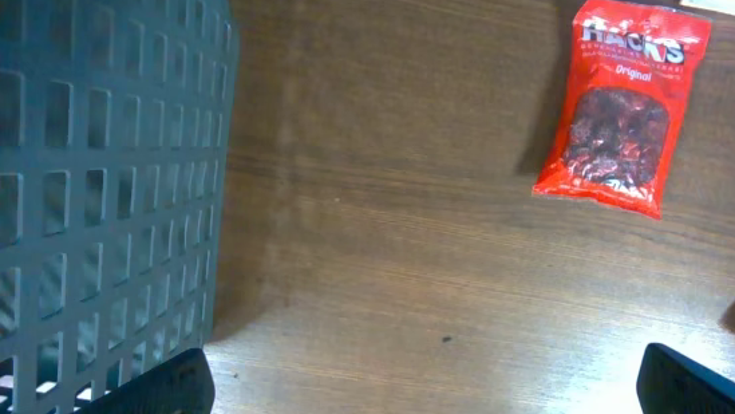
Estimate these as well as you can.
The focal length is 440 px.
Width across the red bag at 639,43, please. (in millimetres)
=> 96 millimetres.
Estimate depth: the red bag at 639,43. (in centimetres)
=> 34.6 centimetres.
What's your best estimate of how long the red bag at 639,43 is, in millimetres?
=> 158 millimetres.
